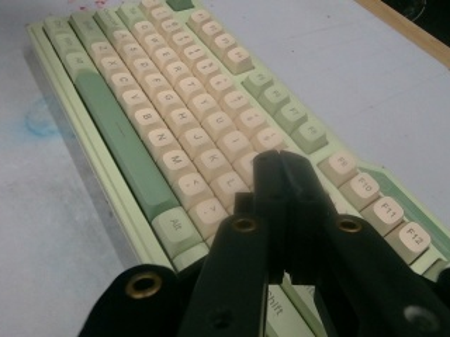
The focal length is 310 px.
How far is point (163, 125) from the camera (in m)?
0.191
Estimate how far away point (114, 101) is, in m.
0.196
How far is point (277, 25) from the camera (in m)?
0.343
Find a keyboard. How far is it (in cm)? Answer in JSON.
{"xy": [179, 106], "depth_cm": 20.1}
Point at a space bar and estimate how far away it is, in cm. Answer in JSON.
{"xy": [149, 187], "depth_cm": 16.3}
